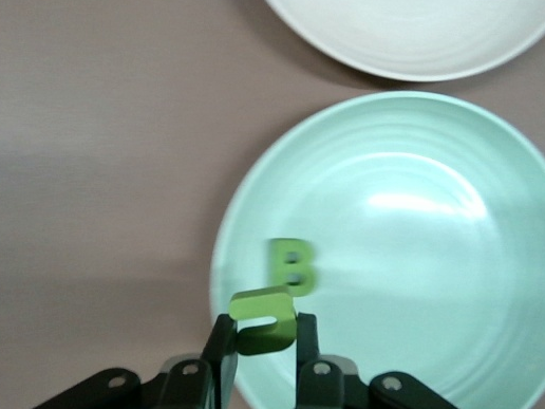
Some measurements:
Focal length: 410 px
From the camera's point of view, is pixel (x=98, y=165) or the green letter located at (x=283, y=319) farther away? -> pixel (x=98, y=165)
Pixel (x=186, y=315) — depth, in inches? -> 9.0 in
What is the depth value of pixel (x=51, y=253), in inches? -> 8.7 in
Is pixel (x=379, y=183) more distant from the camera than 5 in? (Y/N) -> Y
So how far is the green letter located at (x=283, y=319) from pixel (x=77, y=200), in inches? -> 5.3 in
